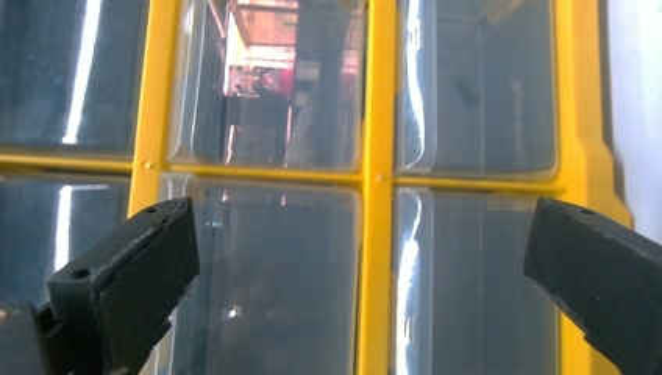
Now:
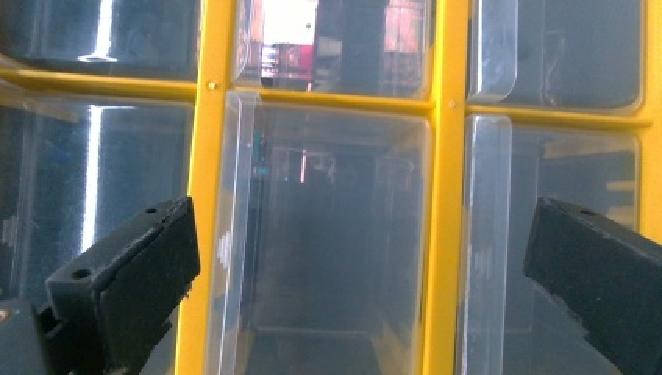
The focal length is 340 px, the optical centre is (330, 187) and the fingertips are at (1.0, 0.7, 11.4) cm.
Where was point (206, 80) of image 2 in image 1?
[142, 160]
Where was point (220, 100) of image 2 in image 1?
[155, 178]
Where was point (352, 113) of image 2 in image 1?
[284, 188]
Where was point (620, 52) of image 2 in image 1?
[537, 125]
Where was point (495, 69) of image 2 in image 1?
[418, 146]
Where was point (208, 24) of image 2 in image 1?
[145, 109]
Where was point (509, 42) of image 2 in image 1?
[430, 120]
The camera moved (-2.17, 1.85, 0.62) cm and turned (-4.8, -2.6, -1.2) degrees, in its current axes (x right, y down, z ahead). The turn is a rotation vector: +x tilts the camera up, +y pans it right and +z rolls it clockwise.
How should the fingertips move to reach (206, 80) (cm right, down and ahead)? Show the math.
Match in image 1: (142, 160)
Lens distortion: small
Without the rotation = (142, 160) rotated by (4.8, 2.6, 1.2) degrees = (161, 128)
Disparity in y = 128 - 80 = 48 px
Pixels from centre = 128 - 187 = -59 px
Depth = (focal length * move down - pixels from centre * move ahead) / disparity = (340 * 1.85 - (-59) * 0.62) / 48 = (629 - (-36.58)) / 48 = 665.58 / 48 = 13.9 cm
Right of the camera = (x - centre x) * depth / focal length = (206 - 330) * 13.9 / 340 = -5.1 cm
Down from the camera = (y - centre y) * depth / focal length = (80 - 187) * 13.9 / 340 = -4.4 cm
Offset = (right, down, depth) - fingertips = (-5.1, -4.4, 13.9) - (1.0, 0.7, 11.4) = (-6.1, -5.1, 2.5) cm
Would closing now pinch that exact spot? no
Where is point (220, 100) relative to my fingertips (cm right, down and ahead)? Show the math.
Match in image 1: (155, 178)
Lens distortion: small
Without the rotation = (155, 178) rotated by (4.8, 2.6, 1.2) degrees = (174, 146)
Disparity in x = 174 - 220 = -46 px
Pixels from centre = 174 - 330 = -156 px
Depth = (focal length * move right - pixels from centre * move ahead) / disparity = (340 * (-2.17) - (-156) * 0.62) / (-46) = (-737.8 - (-96.72)) / (-46) = -641.08 / (-46) = 13.9 cm
Right of the camera = (x - centre x) * depth / focal length = (220 - 330) * 13.9 / 340 = -4.5 cm
Down from the camera = (y - centre y) * depth / focal length = (100 - 187) * 13.9 / 340 = -3.6 cm
Offset = (right, down, depth) - fingertips = (-4.5, -3.6, 13.9) - (1.0, 0.7, 11.4) = (-5.5, -4.3, 2.5) cm
Would closing now pinch that exact spot? no
